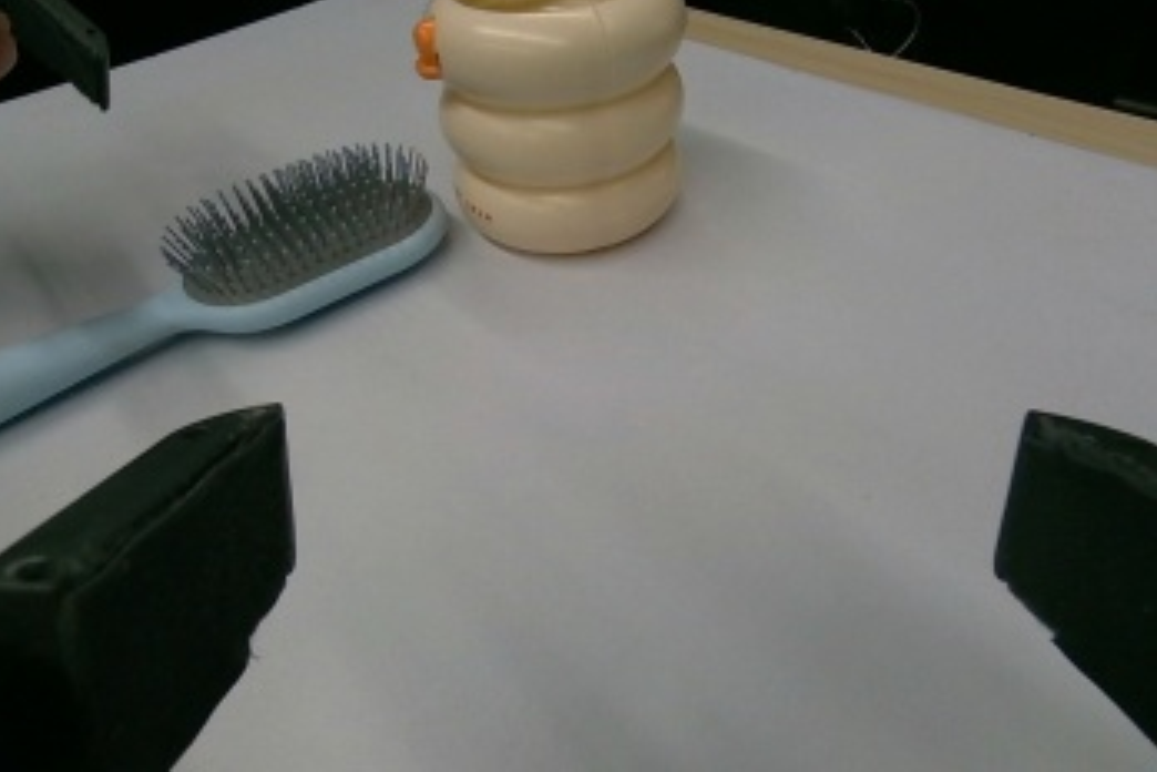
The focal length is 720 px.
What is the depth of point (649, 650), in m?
0.189
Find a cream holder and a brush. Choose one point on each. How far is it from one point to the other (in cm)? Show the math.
Cream holder: at (550, 48), depth ≈ 24.5 cm
Brush: at (314, 231), depth ≈ 29.8 cm
Difference in the image plane ≈ 11.2 cm
Depth difference = 29.8 - 24.5 = 5.3 cm
Distance = √(difference in the image plane² + depth difference²) = √(11.2² + 5.3²) = 12.4 cm
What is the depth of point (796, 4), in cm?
100.8
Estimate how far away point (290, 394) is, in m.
0.267
